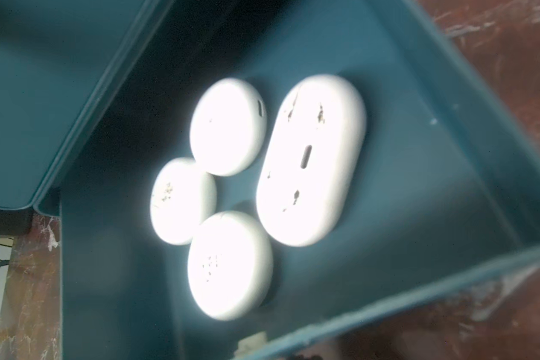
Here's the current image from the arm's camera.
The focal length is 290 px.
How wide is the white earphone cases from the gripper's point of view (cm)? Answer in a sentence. It's about 3.6 cm across.
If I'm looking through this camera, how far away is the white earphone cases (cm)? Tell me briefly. Roughly 10.8 cm.
